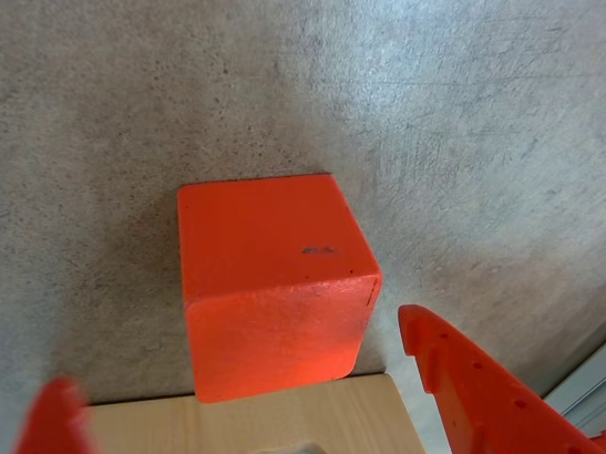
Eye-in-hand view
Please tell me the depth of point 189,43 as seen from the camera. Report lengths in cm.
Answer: Depth: 12 cm.
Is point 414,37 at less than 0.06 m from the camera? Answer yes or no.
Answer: no
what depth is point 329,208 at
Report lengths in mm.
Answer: The camera is 143 mm from point 329,208.
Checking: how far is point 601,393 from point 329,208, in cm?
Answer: Around 29 cm.
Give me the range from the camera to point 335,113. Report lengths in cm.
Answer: It's 14 cm away.
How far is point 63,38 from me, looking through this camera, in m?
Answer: 0.11 m, roughly.
